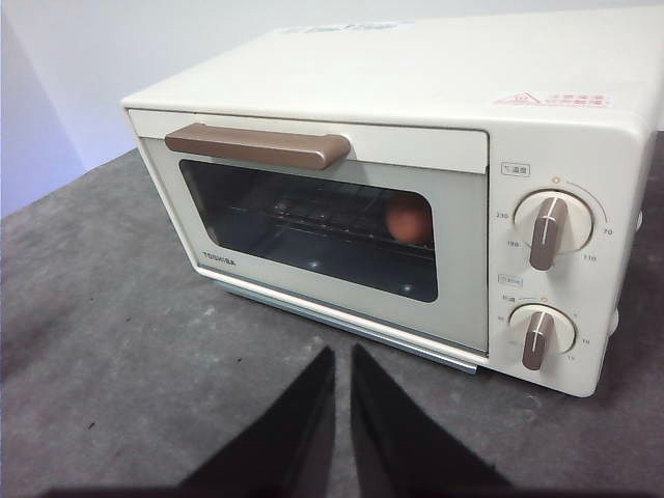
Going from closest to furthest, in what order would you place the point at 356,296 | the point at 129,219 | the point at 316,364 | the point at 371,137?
the point at 316,364, the point at 371,137, the point at 356,296, the point at 129,219

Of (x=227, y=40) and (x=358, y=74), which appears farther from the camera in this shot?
(x=227, y=40)

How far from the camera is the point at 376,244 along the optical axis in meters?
0.461

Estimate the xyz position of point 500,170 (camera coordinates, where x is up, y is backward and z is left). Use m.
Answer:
(0.038, -0.232, -0.079)

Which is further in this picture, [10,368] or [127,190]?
[127,190]

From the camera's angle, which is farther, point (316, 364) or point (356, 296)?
point (356, 296)

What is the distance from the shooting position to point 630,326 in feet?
1.189

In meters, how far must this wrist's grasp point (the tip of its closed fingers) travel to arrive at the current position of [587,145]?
0.152

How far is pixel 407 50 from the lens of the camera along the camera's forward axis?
1.121 ft

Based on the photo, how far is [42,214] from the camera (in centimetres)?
72.0

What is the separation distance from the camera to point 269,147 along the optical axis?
0.892 ft

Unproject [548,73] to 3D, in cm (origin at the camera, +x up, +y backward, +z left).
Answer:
(9.4, -25.4, -11.2)

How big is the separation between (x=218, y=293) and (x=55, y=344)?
0.530 ft

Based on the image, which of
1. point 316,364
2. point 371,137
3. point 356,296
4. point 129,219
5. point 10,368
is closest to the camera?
point 316,364

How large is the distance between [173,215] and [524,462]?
13.50 inches

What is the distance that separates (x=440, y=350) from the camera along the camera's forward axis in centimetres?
33.7

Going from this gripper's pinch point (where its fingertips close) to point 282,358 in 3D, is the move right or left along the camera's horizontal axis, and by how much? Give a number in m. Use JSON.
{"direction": "left", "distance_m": 0.050}

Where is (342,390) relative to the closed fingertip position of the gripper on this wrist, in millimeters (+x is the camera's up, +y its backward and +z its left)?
(-80, -234, -1)

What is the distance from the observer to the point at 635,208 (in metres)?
0.218

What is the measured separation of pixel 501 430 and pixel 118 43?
35.26 inches

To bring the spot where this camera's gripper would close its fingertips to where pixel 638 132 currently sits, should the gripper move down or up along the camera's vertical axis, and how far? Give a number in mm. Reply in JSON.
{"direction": "up", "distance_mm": 77}

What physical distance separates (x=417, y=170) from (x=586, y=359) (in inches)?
5.76

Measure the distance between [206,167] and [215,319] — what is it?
14.5cm

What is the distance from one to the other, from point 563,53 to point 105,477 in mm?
410

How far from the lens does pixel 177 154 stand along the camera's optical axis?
378 mm

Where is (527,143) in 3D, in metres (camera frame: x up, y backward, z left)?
(0.048, -0.217, -0.087)

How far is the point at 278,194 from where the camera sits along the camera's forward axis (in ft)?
1.670
